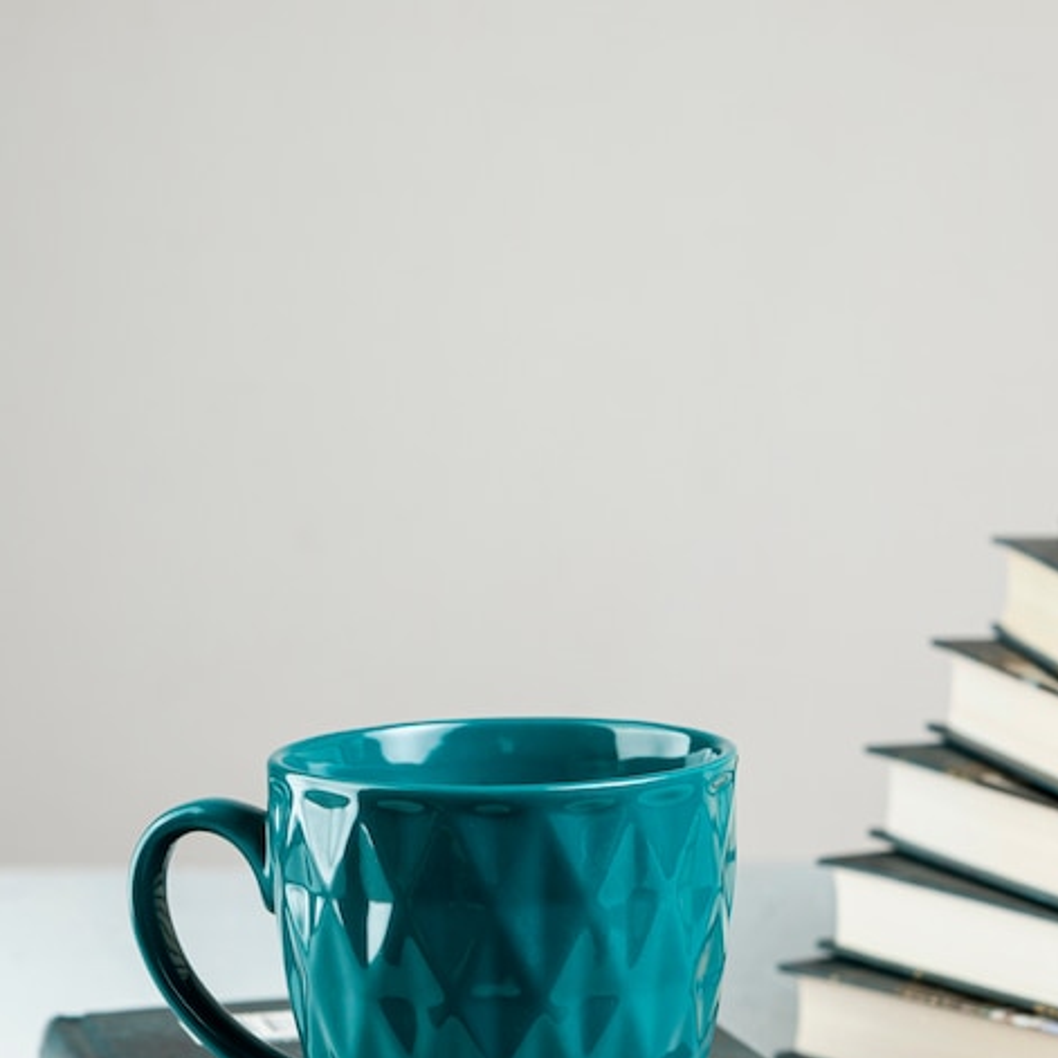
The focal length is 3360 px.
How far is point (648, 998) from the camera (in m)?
0.660
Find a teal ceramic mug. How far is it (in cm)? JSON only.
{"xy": [481, 953], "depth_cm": 64.7}
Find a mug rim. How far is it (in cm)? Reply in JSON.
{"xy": [560, 787], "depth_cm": 64.7}
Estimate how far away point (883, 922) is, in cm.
87.0
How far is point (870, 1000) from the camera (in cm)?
85.7
